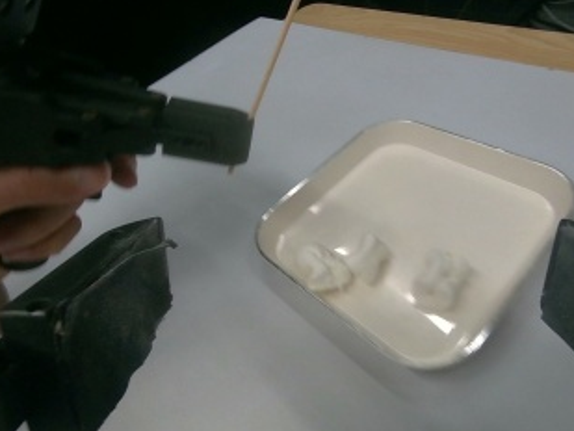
Give me the direct distance from the table seen at x=218, y=361 to the tray seen at x=534, y=181.
(1) 21.3 cm (2) 34.6 cm
(1) 21.3 cm
quick q: the surface at x=208, y=82 farther from cam than the surface at x=123, y=411?
(1) No (2) Yes
(2) Yes
Nearer to camera: the surface at x=208, y=134, or the table seen at x=218, y=361?
(1) the surface at x=208, y=134 (2) the table seen at x=218, y=361
(1) the surface at x=208, y=134
